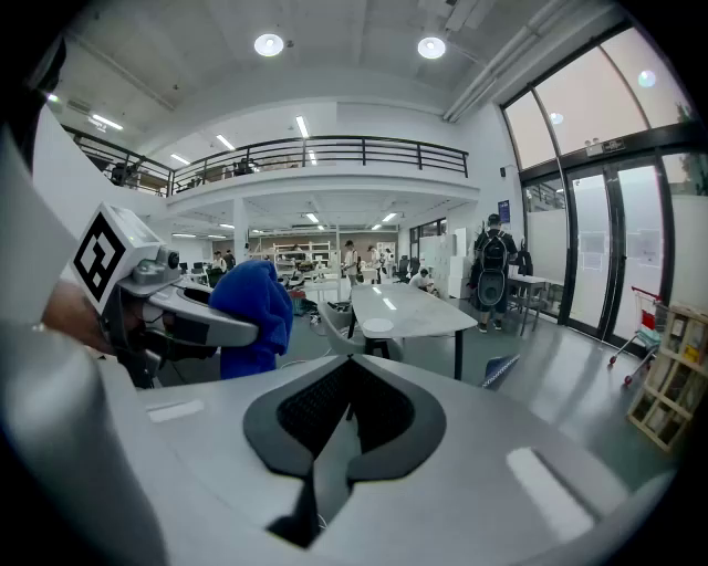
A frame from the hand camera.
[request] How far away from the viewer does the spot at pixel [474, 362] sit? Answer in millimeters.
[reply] I'd say 1466 millimeters.
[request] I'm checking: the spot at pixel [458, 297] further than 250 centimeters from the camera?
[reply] yes
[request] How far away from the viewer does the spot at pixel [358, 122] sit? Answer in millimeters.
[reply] Close to 3252 millimeters.
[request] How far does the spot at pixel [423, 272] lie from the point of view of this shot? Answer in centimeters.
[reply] Around 515.6 centimeters.
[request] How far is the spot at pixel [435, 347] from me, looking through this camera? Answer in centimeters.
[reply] 185.0 centimeters, roughly.
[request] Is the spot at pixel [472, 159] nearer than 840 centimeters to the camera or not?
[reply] yes
